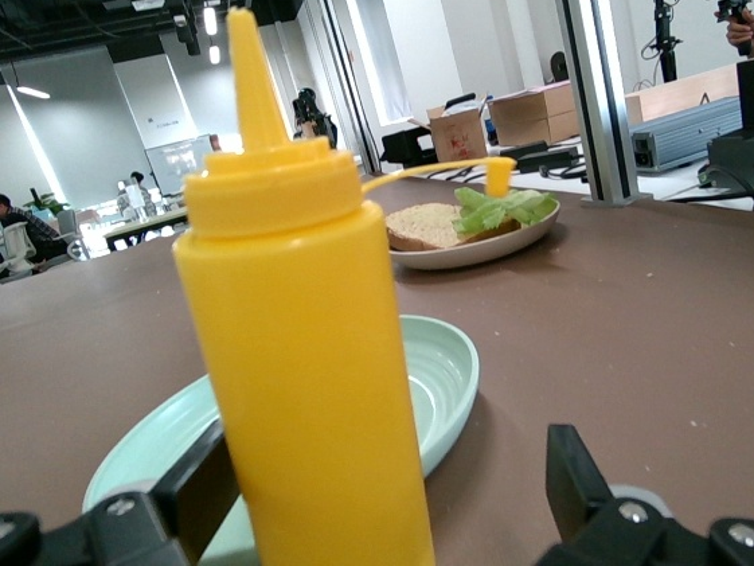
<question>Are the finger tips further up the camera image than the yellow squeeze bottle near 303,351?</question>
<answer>No.</answer>
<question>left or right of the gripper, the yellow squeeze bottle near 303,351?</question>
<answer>I'm going with left.</answer>
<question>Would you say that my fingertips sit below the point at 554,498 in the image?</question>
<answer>No.</answer>
